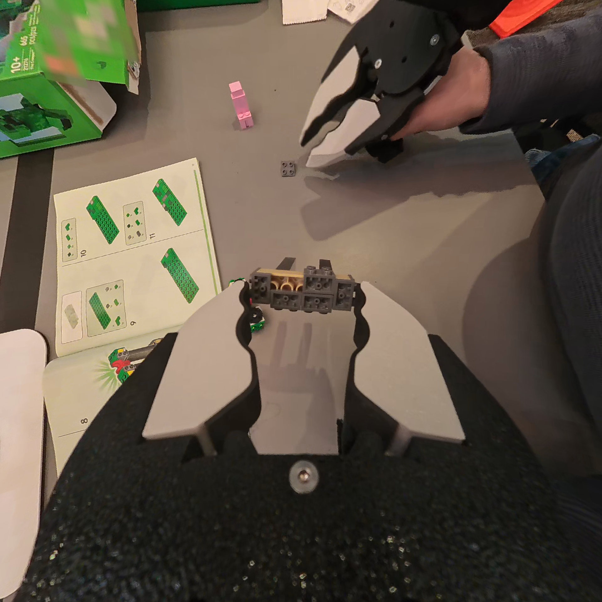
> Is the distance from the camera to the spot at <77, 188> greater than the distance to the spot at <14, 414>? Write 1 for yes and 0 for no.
1
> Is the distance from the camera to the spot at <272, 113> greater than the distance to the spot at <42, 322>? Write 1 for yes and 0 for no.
1
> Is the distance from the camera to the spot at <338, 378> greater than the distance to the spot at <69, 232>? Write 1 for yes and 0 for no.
0
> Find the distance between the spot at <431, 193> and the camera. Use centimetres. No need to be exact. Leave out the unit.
28
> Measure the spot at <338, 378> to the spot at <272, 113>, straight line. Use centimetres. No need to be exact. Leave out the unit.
33
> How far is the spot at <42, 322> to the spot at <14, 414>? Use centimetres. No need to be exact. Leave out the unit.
9
